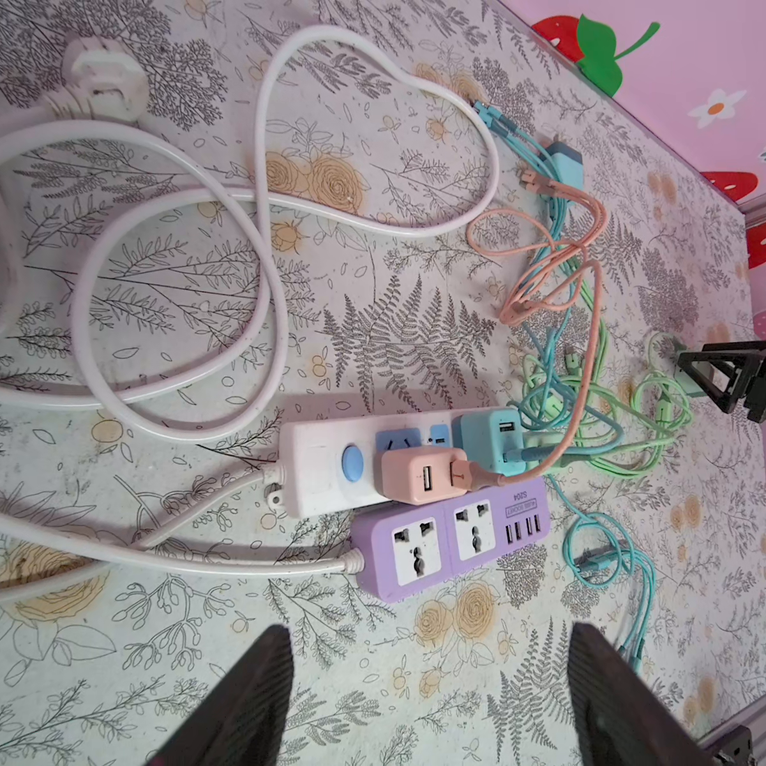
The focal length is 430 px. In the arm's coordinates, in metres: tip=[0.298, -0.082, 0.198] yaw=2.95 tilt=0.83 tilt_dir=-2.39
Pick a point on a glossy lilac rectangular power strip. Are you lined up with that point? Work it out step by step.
Glossy lilac rectangular power strip: pixel (449, 537)
Going straight down, the gripper lands at: (249, 548)
Error right in the picture ≈ 0.122 m
Error up in the picture ≈ 0.001 m
Picture right, in the arm's axes = (cos(yaw), sin(yaw)) = (cos(2.95), sin(2.95)) = (-0.982, 0.190)
Picture up, in the arm's axes = (-sin(yaw), cos(yaw)) = (-0.190, -0.982)
Move = error right * picture right + error up * picture up = 0.122 * (-0.982, 0.190) + 0.001 * (-0.190, -0.982) = (-0.120, 0.022) m
New position = tip + move = (0.298, -0.082) + (-0.120, 0.022) = (0.178, -0.060) m
Length of the move = sqrt((-0.120)^2 + 0.022^2) = 0.122 m
Lined up (within 0.02 m)? 0.122 >= 0.02, so no
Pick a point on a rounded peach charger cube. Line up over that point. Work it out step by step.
Rounded peach charger cube: pixel (421, 474)
Going straight down, the gripper lands at: (249, 548)
Error right in the picture ≈ 0.070 m
Error up in the picture ≈ 0.039 m
Picture right, in the arm's axes = (cos(yaw), sin(yaw)) = (cos(2.95), sin(2.95)) = (-0.982, 0.190)
Picture up, in the arm's axes = (-sin(yaw), cos(yaw)) = (-0.190, -0.982)
Move = error right * picture right + error up * picture up = 0.070 * (-0.982, 0.190) + 0.039 * (-0.190, -0.982) = (-0.076, -0.025) m
New position = tip + move = (0.298, -0.082) + (-0.076, -0.025) = (0.222, -0.107) m
Length of the move = sqrt((-0.076)^2 + (-0.025)^2) = 0.080 m
Lined up before the move (within 0.02 m)? 0.080 >= 0.02, so no
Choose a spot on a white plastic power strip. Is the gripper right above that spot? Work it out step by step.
White plastic power strip: pixel (322, 465)
Going straight down, the gripper lands at: (249, 548)
Error right in the picture ≈ 0.030 m
Error up in the picture ≈ 0.045 m
Picture right, in the arm's axes = (cos(yaw), sin(yaw)) = (cos(2.95), sin(2.95)) = (-0.982, 0.190)
Picture up, in the arm's axes = (-sin(yaw), cos(yaw)) = (-0.190, -0.982)
Move = error right * picture right + error up * picture up = 0.030 * (-0.982, 0.190) + 0.045 * (-0.190, -0.982) = (-0.038, -0.038) m
New position = tip + move = (0.298, -0.082) + (-0.038, -0.038) = (0.260, -0.120) m
Length of the move = sqrt((-0.038)^2 + (-0.038)^2) = 0.054 m
Lined up (within 0.02 m)? 0.054 >= 0.02, so no
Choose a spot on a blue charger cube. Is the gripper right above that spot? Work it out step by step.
Blue charger cube: pixel (491, 435)
Going straight down, the gripper lands at: (249, 548)
Error right in the picture ≈ 0.122 m
Error up in the picture ≈ 0.062 m
Picture right, in the arm's axes = (cos(yaw), sin(yaw)) = (cos(2.95), sin(2.95)) = (-0.982, 0.190)
Picture up, in the arm's axes = (-sin(yaw), cos(yaw)) = (-0.190, -0.982)
Move = error right * picture right + error up * picture up = 0.122 * (-0.982, 0.190) + 0.062 * (-0.190, -0.982) = (-0.132, -0.038) m
New position = tip + move = (0.298, -0.082) + (-0.132, -0.038) = (0.166, -0.120) m
Length of the move = sqrt((-0.132)^2 + (-0.038)^2) = 0.137 m
Lined up (within 0.02 m)? 0.137 >= 0.02, so no
